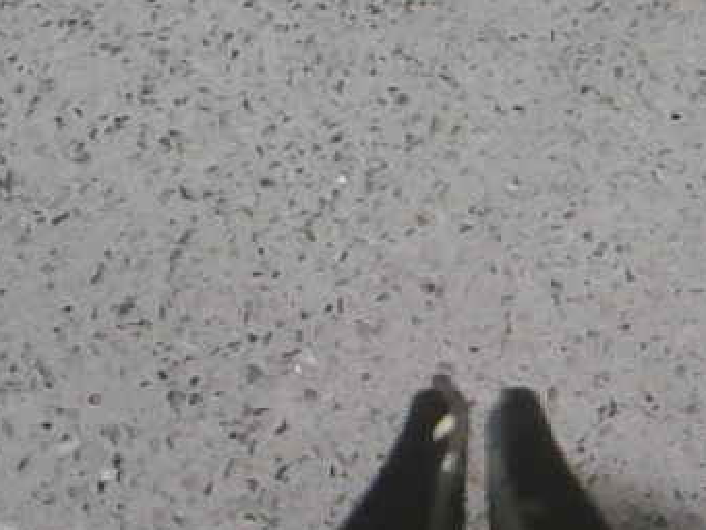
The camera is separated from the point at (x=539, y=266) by 220 mm.
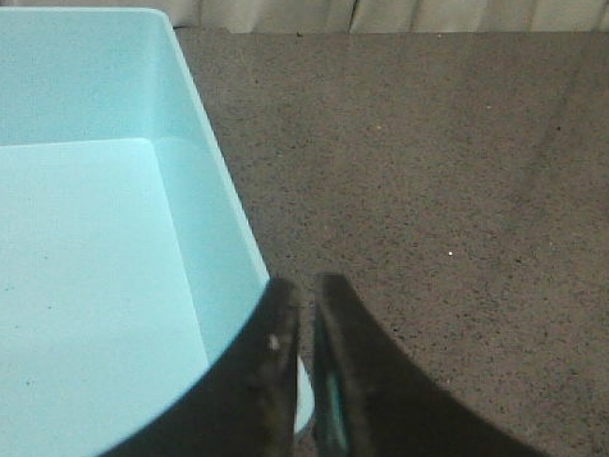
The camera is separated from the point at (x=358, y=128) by 541 mm.
